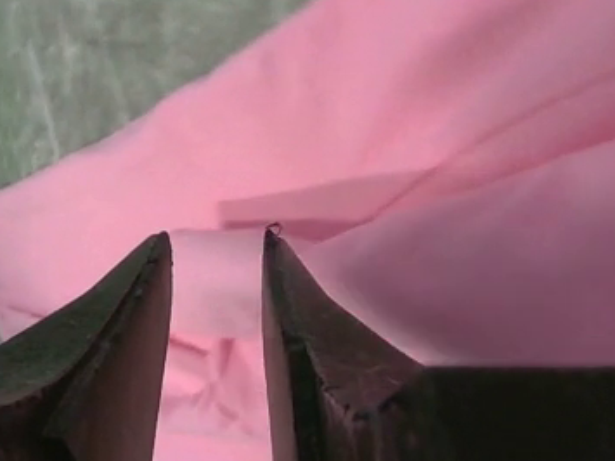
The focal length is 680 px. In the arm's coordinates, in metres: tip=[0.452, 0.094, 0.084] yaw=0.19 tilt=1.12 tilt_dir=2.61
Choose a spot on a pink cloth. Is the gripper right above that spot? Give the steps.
Pink cloth: at (508, 137)
Where the gripper would land: (385, 214)
Gap right in the picture: about 0.031 m
Gap up in the picture: about 0.026 m
Picture right, in the arm's axes = (cos(yaw), sin(yaw)) = (cos(0.19), sin(0.19)) = (0.982, 0.189)
Picture up, in the arm's axes = (-sin(yaw), cos(yaw)) = (-0.189, 0.982)
Move = gap right * picture right + gap up * picture up = 0.031 * (0.982, 0.189) + 0.026 * (-0.189, 0.982) = (0.026, 0.031) m
Goal = tip + move = (0.452, 0.094) + (0.026, 0.031) = (0.478, 0.125) m
Distance to move = sqrt(0.026^2 + 0.031^2) = 0.040 m
Lined up (within 0.02 m)? 0.040 >= 0.02, so no
